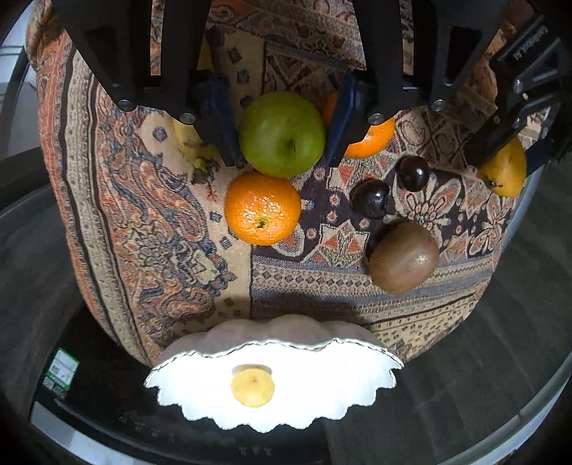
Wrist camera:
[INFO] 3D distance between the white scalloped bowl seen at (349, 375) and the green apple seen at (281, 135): 29.2 cm
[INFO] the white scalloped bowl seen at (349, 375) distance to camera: 22.8 cm
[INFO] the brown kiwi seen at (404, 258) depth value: 14.5 cm
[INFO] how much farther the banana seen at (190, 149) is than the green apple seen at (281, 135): 2.4 cm
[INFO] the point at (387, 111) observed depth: 6.5 cm
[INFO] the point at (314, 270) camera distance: 18.6 cm
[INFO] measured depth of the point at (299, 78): 12.2 cm
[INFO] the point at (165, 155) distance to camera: 13.2 cm
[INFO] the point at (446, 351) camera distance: 30.2 cm
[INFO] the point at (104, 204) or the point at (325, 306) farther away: The point at (325, 306)
